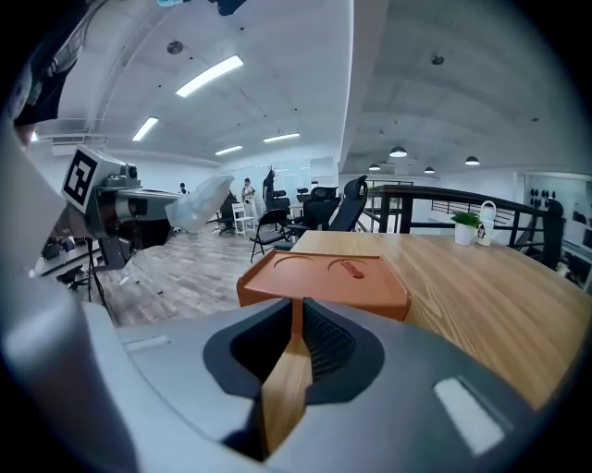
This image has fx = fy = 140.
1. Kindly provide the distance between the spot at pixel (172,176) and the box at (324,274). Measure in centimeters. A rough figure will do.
653 cm
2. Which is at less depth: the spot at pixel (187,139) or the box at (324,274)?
the box at (324,274)
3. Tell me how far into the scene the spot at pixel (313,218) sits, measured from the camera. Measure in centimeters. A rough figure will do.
177 cm
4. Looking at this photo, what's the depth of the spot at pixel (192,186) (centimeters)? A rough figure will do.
495 cm
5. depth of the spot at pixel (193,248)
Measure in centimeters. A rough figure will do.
280 cm
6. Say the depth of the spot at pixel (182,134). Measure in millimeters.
3538 mm
